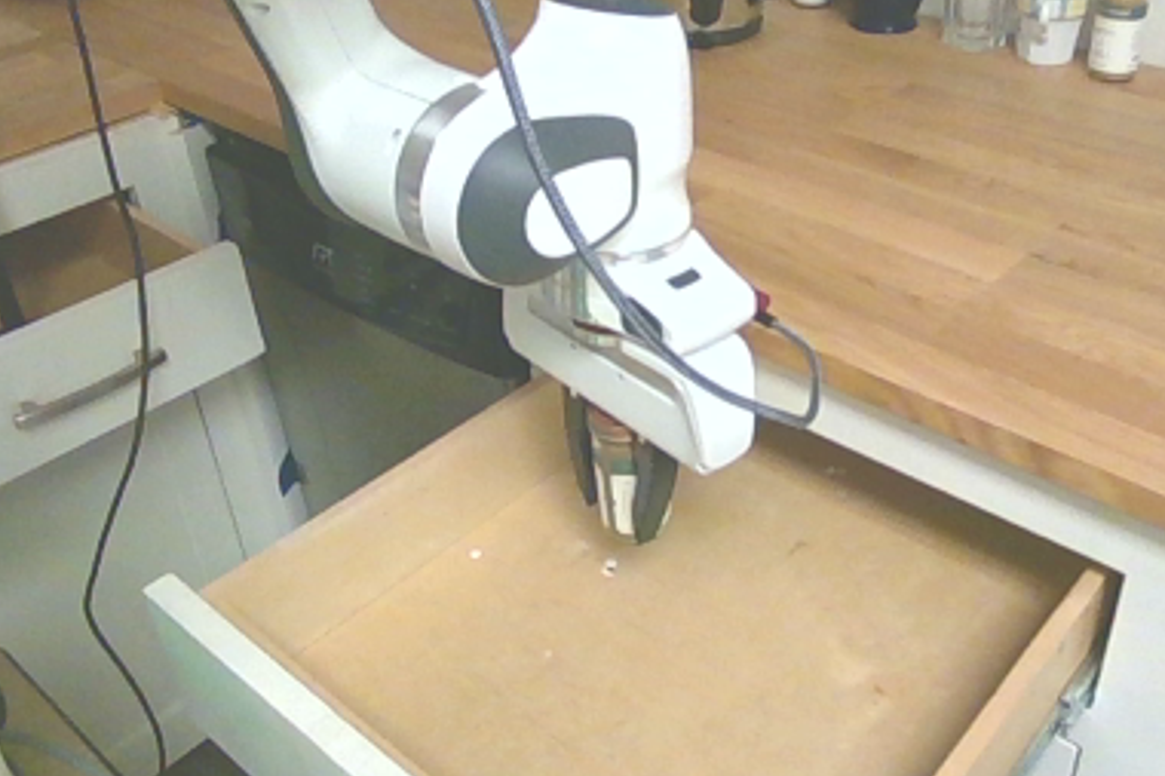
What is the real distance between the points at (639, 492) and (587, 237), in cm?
22.3
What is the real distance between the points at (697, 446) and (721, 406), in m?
0.032
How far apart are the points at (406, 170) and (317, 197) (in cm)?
9.0
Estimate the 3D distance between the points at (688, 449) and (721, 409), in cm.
3.9
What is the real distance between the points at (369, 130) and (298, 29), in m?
0.057
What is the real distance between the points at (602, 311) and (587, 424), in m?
0.132
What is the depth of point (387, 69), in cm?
61.2
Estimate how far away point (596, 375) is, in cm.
73.0
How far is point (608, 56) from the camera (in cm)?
59.3
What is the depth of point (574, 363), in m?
0.744
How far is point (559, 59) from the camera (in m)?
0.584
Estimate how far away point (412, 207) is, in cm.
57.5
